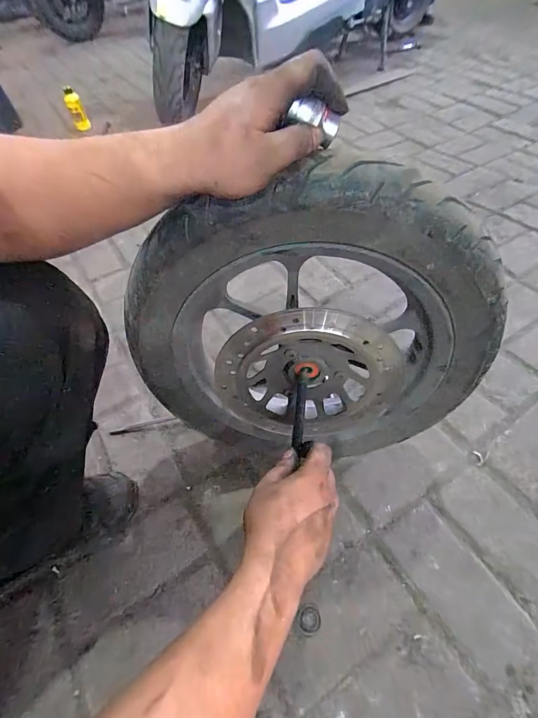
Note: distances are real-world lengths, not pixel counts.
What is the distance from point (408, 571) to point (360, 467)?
6.07 inches

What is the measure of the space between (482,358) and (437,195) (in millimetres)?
193

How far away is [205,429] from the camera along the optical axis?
519 mm

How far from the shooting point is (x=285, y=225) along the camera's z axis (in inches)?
11.67

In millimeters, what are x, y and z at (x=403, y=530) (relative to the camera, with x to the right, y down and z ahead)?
(202, 256, 519)

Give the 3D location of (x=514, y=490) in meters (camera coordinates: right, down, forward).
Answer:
(0.380, 0.203, 0.537)

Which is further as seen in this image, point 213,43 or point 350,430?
point 213,43

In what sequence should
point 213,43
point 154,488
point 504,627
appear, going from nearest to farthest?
point 504,627
point 154,488
point 213,43

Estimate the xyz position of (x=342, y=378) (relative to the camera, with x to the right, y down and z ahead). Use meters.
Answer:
(0.090, 0.024, 0.424)

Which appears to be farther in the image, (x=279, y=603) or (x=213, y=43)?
(x=213, y=43)

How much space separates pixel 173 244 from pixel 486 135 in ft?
5.15

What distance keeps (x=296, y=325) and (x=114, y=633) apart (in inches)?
19.00

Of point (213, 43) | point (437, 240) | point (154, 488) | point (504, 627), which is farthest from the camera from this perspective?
point (213, 43)

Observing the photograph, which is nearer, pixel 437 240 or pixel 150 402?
pixel 437 240

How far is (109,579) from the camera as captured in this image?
0.50 meters

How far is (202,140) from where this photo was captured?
0.820 ft

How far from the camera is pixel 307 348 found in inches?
15.36

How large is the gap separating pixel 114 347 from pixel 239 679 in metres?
0.69

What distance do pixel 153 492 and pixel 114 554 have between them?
0.10 m

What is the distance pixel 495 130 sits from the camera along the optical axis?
136.3cm

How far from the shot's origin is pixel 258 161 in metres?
0.25

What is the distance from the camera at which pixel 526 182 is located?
3.598 ft

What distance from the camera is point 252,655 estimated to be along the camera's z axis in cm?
23.5
